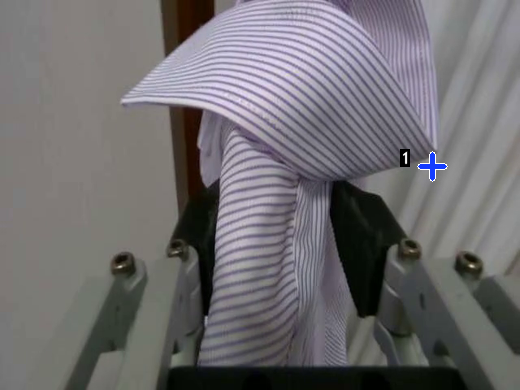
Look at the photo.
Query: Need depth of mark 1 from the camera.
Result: 40.8 centimeters.
